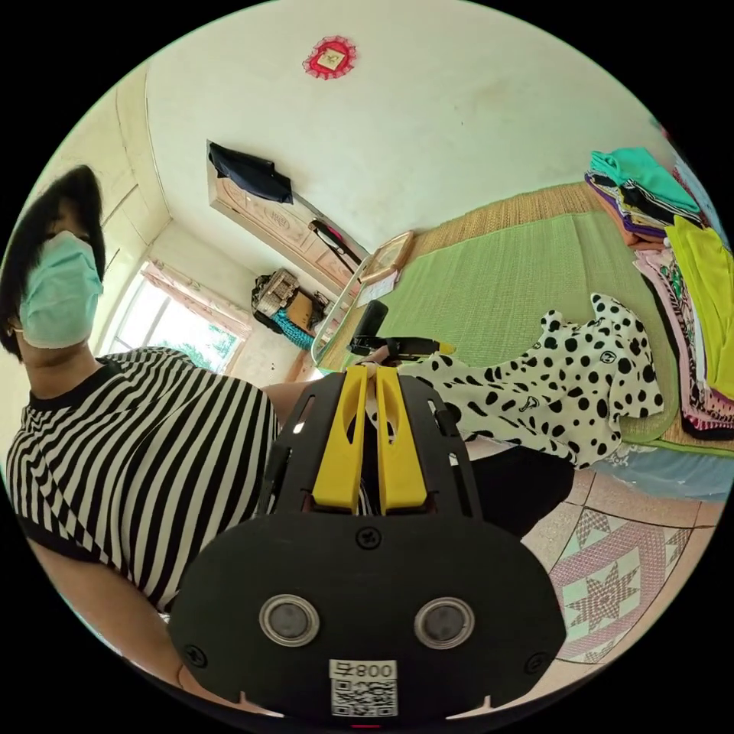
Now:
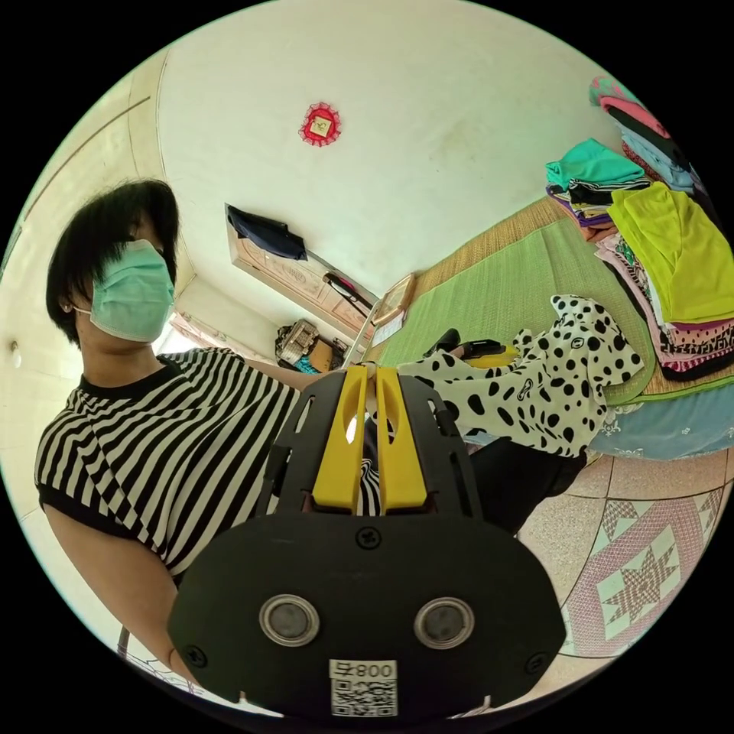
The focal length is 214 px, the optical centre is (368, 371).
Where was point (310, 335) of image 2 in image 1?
[289, 286]
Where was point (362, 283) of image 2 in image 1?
[352, 234]
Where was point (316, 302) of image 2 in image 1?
[299, 251]
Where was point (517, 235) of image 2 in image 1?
[542, 214]
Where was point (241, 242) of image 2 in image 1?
[221, 182]
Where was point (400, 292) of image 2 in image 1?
[394, 249]
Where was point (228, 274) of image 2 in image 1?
[205, 217]
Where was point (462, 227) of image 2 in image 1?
[478, 190]
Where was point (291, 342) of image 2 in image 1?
[269, 294]
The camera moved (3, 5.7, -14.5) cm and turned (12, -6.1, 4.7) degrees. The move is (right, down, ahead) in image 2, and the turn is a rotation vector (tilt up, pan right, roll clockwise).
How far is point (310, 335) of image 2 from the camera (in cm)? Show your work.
Same point in image 1: (289, 286)
Lens distortion: small
Without the rotation = (289, 286) rotated by (-12, 6.1, -4.7) degrees = (313, 342)
Shift in y = 342 − 335 = 7 px, too small to triangulate
Depth ≈ 338.1 cm
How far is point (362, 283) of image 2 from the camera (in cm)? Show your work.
Same point in image 1: (352, 234)
Lens distortion: too large to triangulate
Depth ≈ 208.7 cm
